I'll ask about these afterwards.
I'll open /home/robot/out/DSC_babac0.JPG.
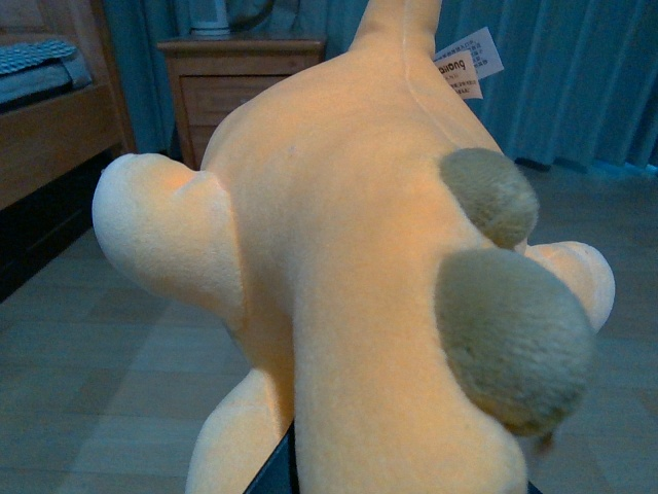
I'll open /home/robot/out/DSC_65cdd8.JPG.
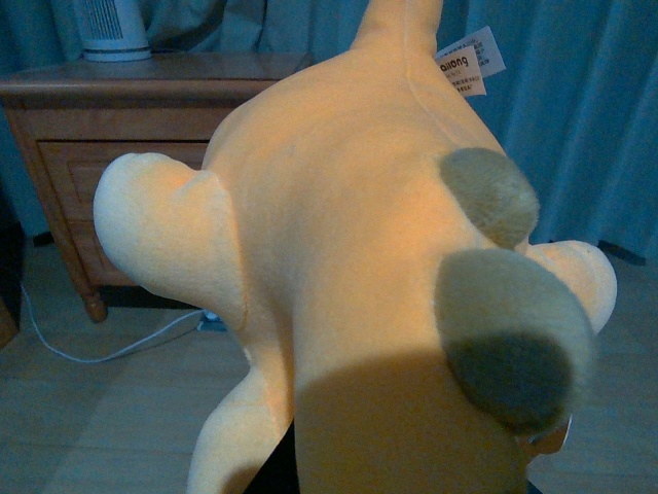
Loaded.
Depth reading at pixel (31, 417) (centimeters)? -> 69.0 cm
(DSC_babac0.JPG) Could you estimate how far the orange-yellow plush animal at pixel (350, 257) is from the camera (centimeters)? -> 6.7 cm
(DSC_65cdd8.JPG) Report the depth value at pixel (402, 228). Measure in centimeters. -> 6.3 cm
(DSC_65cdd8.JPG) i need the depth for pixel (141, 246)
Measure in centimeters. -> 11.0 cm
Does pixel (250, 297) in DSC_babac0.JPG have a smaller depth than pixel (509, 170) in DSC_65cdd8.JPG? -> no
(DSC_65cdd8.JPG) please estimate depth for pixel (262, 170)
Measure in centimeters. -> 10.1 cm
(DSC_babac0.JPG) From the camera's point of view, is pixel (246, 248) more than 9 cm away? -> yes
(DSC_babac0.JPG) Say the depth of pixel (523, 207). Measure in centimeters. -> 6.9 cm
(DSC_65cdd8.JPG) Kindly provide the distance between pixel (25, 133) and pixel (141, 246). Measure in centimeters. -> 75.1 cm
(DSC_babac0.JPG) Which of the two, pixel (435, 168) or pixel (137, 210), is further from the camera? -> pixel (137, 210)
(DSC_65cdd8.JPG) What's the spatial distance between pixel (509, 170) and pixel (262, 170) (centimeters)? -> 5.7 cm
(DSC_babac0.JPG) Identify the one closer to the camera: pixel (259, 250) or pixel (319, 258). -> pixel (319, 258)
